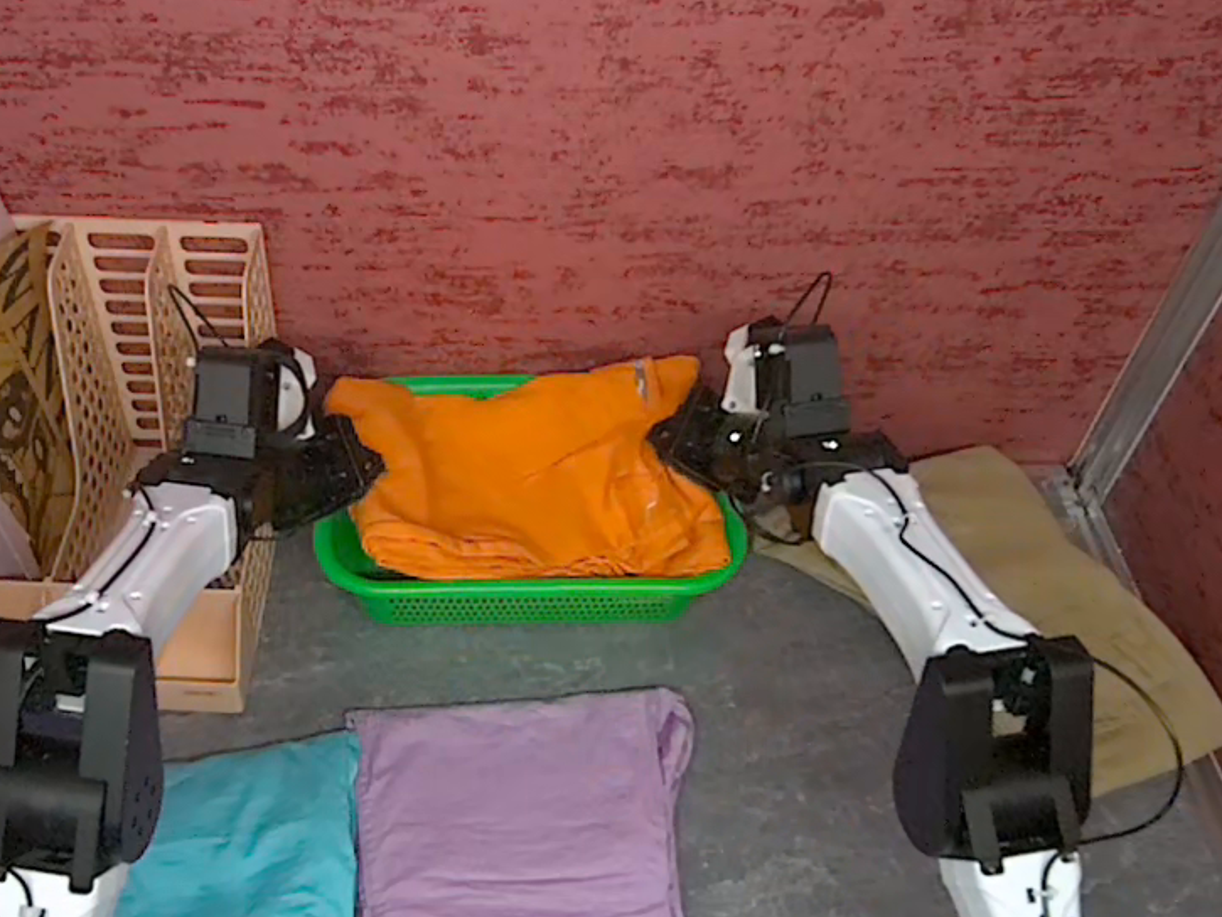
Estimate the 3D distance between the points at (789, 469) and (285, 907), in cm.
48.3
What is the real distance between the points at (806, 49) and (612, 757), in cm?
56.9
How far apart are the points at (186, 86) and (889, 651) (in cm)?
75.9
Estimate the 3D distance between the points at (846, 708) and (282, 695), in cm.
49.2
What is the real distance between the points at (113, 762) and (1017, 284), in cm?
91.0
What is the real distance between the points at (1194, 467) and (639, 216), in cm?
56.8
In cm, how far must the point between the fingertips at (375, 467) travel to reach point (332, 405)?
8.4
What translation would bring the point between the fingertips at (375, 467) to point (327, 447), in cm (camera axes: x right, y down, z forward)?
-3.0, -0.7, -10.1
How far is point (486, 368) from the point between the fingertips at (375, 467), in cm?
18.2
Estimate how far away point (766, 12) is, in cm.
90.4
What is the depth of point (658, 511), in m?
1.062
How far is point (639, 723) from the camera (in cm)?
102.0
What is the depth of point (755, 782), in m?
1.011
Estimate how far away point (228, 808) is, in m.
0.958
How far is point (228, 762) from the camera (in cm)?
100.1
